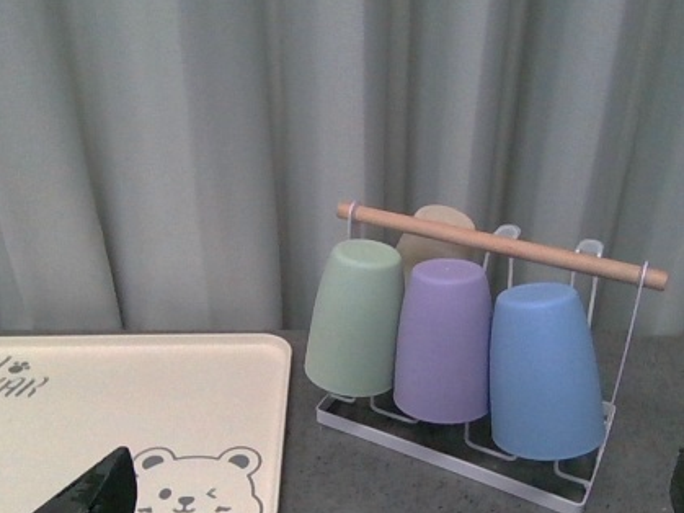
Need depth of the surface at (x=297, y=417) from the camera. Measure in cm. about 56.4 cm
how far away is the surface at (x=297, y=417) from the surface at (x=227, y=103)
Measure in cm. about 29.1 cm
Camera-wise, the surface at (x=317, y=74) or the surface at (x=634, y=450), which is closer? the surface at (x=634, y=450)
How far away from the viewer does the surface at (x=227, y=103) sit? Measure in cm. about 60.6 cm
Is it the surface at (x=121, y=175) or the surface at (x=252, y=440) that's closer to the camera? the surface at (x=252, y=440)
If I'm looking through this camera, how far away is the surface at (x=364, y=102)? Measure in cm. about 60.9 cm
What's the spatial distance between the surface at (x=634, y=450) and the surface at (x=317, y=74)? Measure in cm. about 42.7 cm
